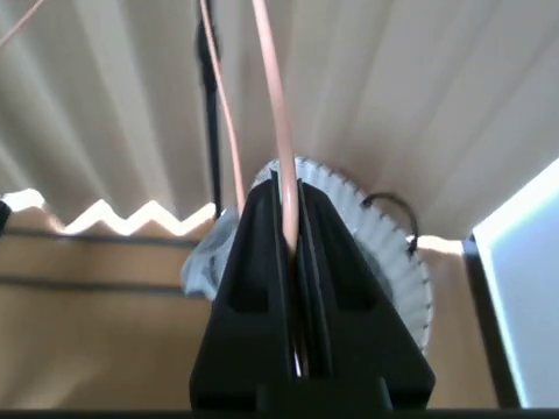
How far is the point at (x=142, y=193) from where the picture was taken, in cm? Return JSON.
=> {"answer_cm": 113.4}
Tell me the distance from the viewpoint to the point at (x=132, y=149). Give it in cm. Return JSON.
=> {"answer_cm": 94.4}
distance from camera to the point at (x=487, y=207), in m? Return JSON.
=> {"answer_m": 1.136}
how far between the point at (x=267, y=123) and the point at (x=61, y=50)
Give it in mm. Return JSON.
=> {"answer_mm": 426}
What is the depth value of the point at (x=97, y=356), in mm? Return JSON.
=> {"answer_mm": 959}
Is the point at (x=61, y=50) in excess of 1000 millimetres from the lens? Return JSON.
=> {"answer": false}
